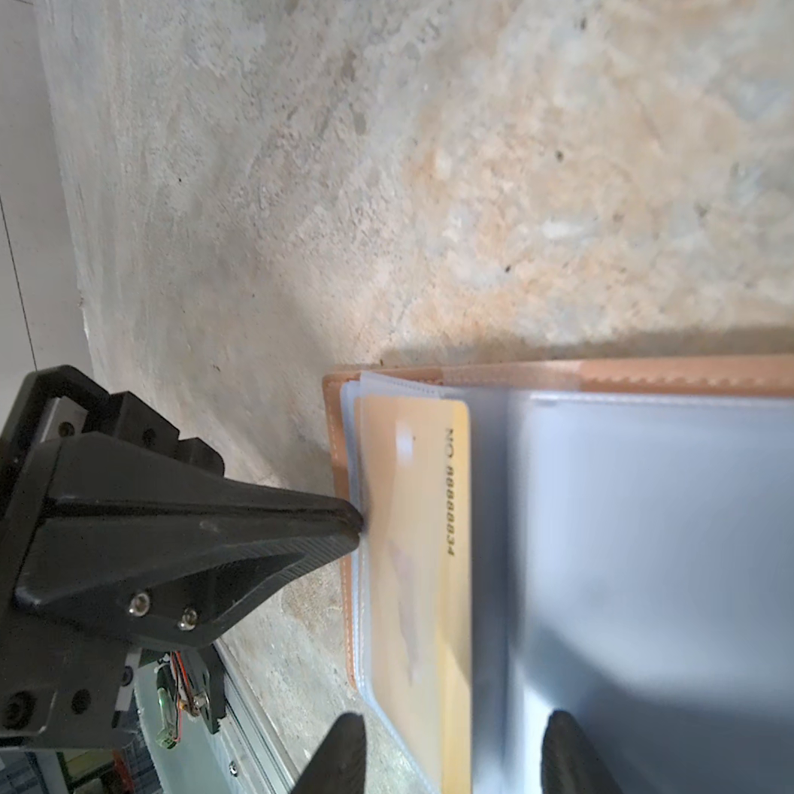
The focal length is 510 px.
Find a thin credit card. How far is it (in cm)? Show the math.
Pixel: (412, 431)
Endpoints: (412, 399), (422, 770)
Span in the image = sqrt((422 - 412)^2 + (770 - 399)^2) = 371 px
True span: about 9.0 cm
Depth = focal length * true span / span in the image = 510 * 9.0 / 371 = 12.4 cm
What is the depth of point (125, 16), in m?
0.247
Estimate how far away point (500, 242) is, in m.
0.106
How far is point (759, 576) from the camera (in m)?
0.072
